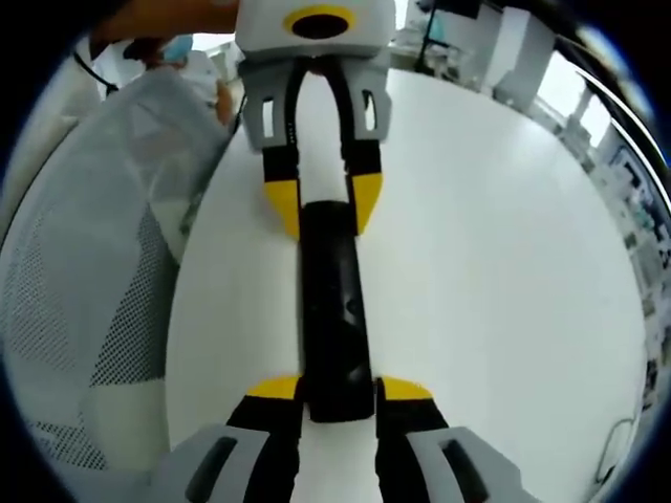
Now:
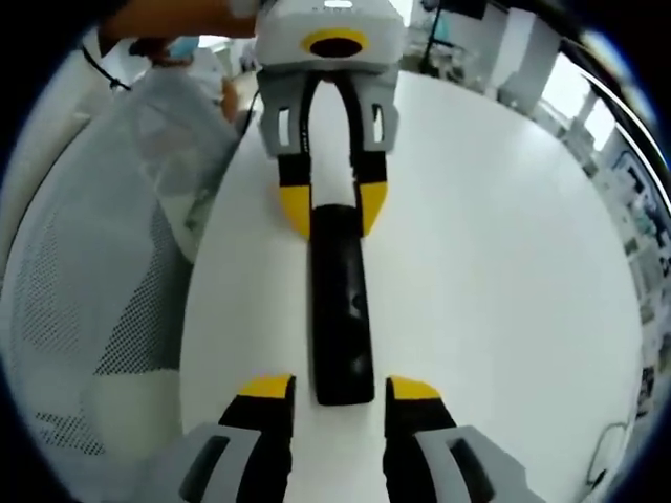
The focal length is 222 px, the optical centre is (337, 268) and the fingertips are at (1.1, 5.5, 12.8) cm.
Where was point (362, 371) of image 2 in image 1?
[359, 379]
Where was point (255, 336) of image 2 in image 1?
[245, 342]
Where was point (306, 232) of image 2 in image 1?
[295, 231]
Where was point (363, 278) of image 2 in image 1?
[358, 280]
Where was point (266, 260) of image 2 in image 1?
[256, 262]
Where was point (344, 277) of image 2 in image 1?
[337, 278]
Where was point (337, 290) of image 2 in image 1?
[329, 293]
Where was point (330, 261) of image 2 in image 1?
[322, 261]
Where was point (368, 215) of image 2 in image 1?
[362, 211]
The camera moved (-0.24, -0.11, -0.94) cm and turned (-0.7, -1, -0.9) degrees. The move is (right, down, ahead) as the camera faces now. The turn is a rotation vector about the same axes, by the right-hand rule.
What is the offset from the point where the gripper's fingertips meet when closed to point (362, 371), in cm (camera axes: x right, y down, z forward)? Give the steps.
In image 1: (359, 379)
Lens distortion: small
Corrected for the turn = (359, 379) rotated by (0.7, 1, 0.9) degrees = (361, 376)
Parallax in y = 376 - 371 = 5 px, too small to triangulate
Depth ≈ 12.3 cm
Right of the camera ≈ 1.5 cm
Down from the camera ≈ 6.2 cm
From the fingertips = (right, down, depth) - fingertips = (1.5, 6.2, 12.3) - (1.1, 5.5, 12.8) = (0.4, 0.7, -0.5) cm
Is that point where the fingertips would close? yes
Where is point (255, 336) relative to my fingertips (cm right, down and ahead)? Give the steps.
In image 1: (245, 342)
Lens distortion: small
Corrected for the turn = (245, 342) rotated by (0.7, 1, 0.9) degrees = (249, 337)
Parallax in x = 249 - 255 = -6 px, too small to triangulate
Depth ≈ 14.3 cm
Right of the camera ≈ -5.8 cm
Down from the camera ≈ 4.8 cm
From the fingertips = (right, down, depth) - fingertips = (-5.8, 4.8, 14.3) - (1.1, 5.5, 12.8) = (-6.9, -0.7, 1.5) cm
Is that point where the fingertips would close? no
